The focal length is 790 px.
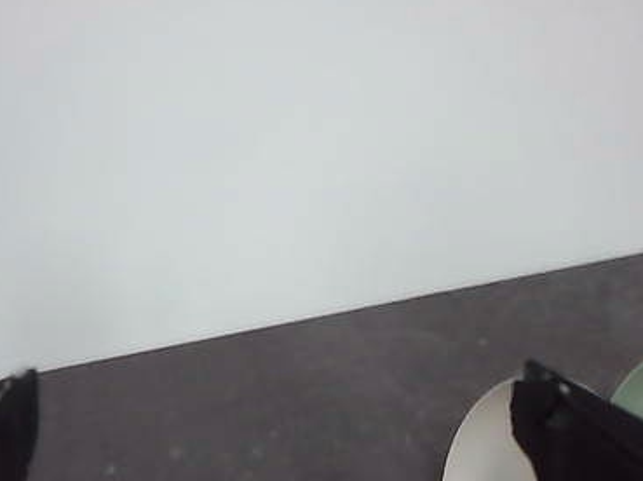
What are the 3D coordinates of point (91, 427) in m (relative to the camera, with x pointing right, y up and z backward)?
(-0.243, -0.198, -0.828)

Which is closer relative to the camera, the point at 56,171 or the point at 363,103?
the point at 56,171

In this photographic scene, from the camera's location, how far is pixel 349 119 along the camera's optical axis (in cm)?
92.0

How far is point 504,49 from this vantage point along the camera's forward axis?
950 millimetres

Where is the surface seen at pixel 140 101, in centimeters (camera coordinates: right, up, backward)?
(-19.3, 14.8, -83.1)

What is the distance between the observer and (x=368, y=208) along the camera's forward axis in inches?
38.44

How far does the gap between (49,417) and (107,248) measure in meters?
0.193

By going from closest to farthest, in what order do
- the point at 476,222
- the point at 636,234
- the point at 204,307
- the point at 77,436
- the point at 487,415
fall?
the point at 487,415, the point at 77,436, the point at 204,307, the point at 476,222, the point at 636,234

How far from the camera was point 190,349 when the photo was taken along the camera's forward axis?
0.956 m

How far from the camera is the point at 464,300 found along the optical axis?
1.047m

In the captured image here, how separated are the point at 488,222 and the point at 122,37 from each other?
0.521 metres

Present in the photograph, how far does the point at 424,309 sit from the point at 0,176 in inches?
21.26

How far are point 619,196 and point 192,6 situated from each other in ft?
2.082

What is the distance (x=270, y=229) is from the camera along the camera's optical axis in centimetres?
94.4

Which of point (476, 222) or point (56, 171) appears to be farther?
point (476, 222)

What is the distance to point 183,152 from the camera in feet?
2.852

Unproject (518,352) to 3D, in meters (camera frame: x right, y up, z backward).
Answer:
(0.228, -0.131, -0.936)

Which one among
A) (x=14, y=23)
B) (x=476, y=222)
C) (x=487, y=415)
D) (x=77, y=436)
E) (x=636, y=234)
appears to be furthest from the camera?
(x=636, y=234)

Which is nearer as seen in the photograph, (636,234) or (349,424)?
(349,424)

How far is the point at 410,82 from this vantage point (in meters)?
0.926

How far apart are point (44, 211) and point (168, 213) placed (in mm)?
134

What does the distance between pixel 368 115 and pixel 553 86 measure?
0.244 m

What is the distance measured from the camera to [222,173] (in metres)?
0.894
